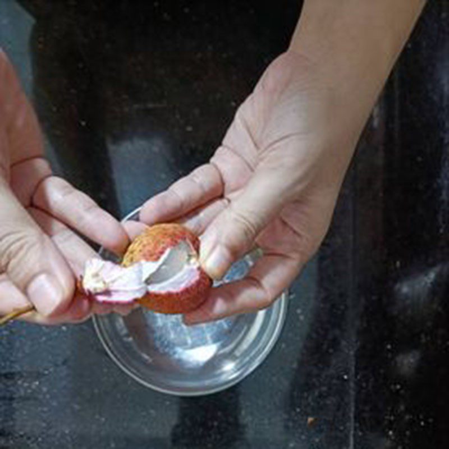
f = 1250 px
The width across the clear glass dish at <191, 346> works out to 10.3 centimeters.
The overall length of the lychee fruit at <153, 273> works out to 5.2 centimeters.
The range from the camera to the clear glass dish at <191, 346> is 66.7 centimeters.
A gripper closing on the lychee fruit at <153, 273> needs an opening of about 3.6 centimeters.
